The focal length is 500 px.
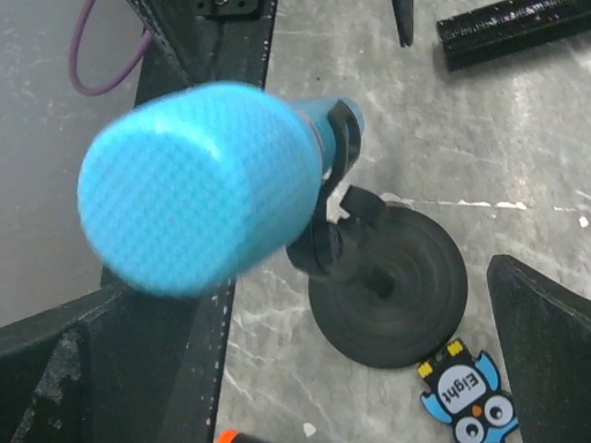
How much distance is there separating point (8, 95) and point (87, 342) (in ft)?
1.654

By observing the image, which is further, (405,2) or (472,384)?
(472,384)

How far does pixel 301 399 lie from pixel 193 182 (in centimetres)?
31.1

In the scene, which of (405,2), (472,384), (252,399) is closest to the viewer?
(405,2)

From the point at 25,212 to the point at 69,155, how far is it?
0.065 meters

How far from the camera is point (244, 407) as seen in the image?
1.264 ft

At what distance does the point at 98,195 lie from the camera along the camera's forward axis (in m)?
0.100

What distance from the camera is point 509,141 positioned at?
1.162 feet

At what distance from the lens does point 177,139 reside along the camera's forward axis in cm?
9.3

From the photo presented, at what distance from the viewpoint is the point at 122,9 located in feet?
1.614

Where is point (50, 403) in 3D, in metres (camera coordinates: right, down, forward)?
(-0.039, 0.029, 0.087)

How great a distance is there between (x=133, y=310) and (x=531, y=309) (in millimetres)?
88

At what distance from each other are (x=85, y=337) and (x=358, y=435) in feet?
0.983

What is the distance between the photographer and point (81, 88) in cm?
48.7

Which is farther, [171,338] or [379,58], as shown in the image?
[379,58]

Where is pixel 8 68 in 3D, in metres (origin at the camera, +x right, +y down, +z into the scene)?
(-0.280, -0.151, 0.524)

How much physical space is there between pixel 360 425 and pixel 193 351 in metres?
0.142

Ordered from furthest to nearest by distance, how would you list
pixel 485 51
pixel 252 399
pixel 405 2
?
1. pixel 252 399
2. pixel 485 51
3. pixel 405 2

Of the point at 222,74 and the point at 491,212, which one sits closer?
the point at 491,212

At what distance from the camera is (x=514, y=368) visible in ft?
0.396

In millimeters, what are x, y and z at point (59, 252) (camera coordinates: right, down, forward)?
(-201, 26, 461)

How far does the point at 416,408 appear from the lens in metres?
0.344

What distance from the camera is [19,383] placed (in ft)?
0.262
